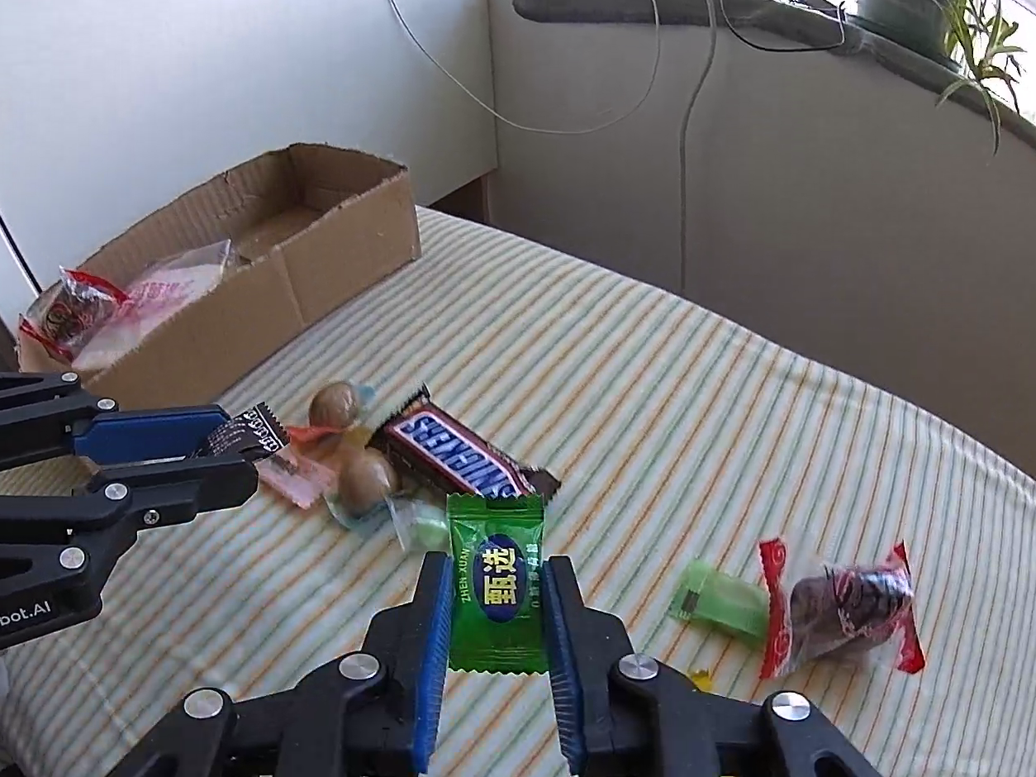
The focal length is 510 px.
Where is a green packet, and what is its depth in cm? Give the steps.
Position in the image: (494, 532)
Edges: (495, 498), (498, 672)
Span in the image = sqrt((498 - 495)**2 + (672 - 498)**2) = 174 px
Actual span ~ 4.4 cm
Distance = focal length * actual span / span in the image = 510 * 4.4 / 174 = 12.9 cm
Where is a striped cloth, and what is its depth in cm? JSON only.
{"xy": [691, 439], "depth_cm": 21.9}
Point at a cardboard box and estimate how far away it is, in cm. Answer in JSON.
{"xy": [347, 207], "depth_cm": 24.9}
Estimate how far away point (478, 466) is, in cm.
19.6
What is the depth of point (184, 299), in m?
0.242
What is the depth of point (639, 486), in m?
0.207
